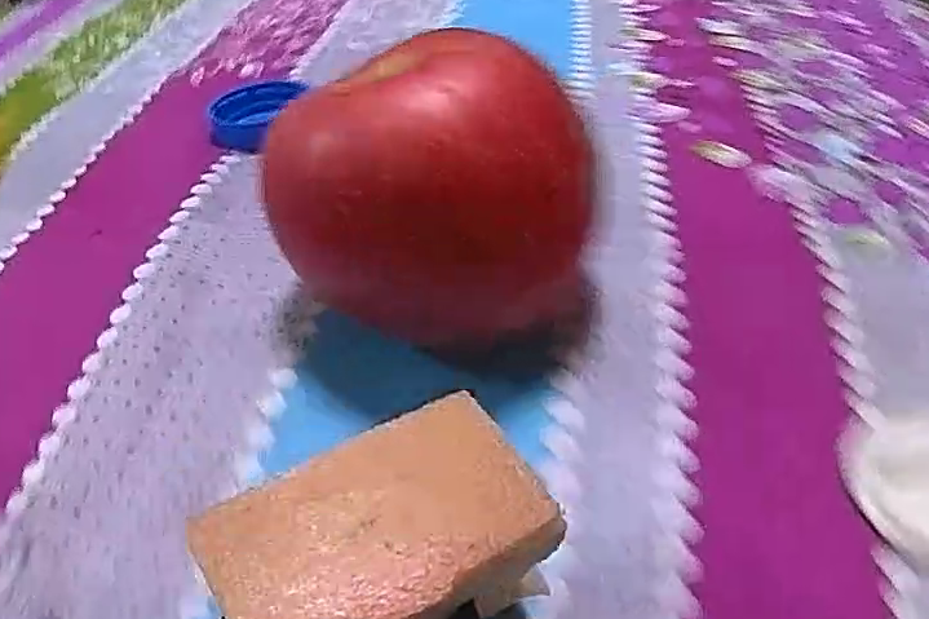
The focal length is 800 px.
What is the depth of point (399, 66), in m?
0.152
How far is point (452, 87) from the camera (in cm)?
14.2
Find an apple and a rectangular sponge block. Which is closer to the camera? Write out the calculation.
Apple: pixel (425, 185), depth ≈ 14.1 cm
Rectangular sponge block: pixel (353, 553), depth ≈ 10.3 cm
Compare the depths: 10.3 < 14.1
Closer: rectangular sponge block
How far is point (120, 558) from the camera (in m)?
0.156
